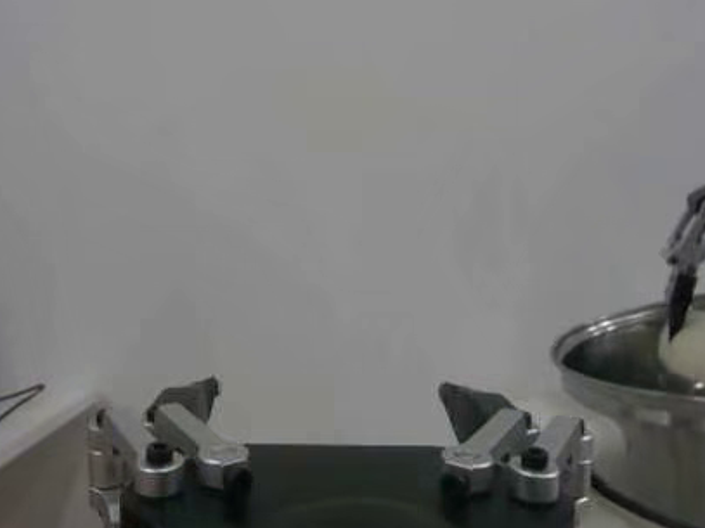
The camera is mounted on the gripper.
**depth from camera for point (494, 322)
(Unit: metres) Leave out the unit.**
0.687

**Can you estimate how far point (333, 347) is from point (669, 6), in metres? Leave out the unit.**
0.532

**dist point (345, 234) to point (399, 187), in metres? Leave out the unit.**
0.083

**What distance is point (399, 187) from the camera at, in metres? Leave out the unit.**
0.672

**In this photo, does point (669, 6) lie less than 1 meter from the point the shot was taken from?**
Yes

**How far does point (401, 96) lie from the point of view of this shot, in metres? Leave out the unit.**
0.659

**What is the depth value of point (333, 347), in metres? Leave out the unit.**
0.695

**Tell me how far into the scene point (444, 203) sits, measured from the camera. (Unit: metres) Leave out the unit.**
0.673

